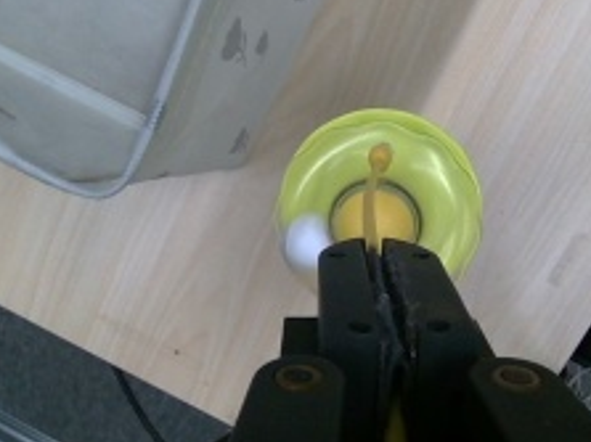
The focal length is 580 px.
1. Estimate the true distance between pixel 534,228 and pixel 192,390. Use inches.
approximately 10.8 inches
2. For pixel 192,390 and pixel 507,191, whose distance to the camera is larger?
pixel 192,390
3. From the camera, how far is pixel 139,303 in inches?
approximately 17.0 inches
